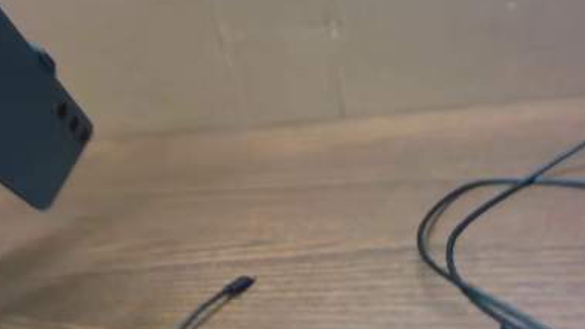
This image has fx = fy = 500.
Point <128, 131> is less than 160 centimetres from camera, true? True or false?
true

Point <254, 254> is less than 80 centimetres from camera, true? True or false?
true

Point <423, 71> is less than 110 centimetres from camera, true? True or false?
true

Point <581, 99> is less than 30 centimetres from camera, true? True or false?
false

